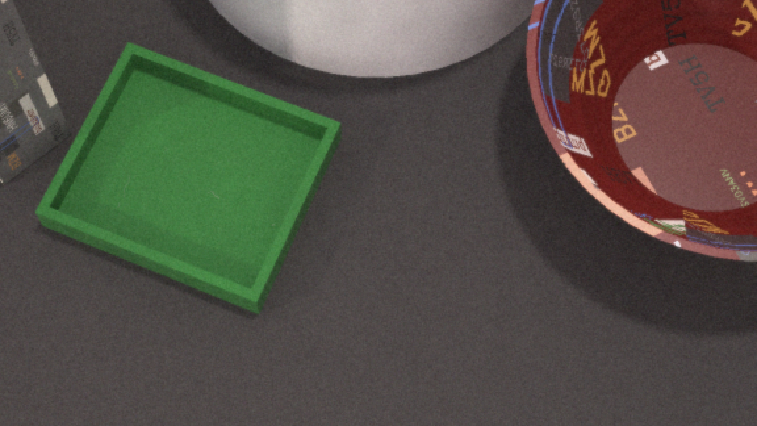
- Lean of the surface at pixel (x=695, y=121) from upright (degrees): 90
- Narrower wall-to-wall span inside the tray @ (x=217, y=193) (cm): 5.4
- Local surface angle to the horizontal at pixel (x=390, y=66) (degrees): 90
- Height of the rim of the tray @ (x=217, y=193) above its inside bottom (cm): 0.8
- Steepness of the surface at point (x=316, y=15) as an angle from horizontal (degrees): 90
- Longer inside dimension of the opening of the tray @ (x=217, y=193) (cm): 6.4
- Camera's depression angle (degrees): 68
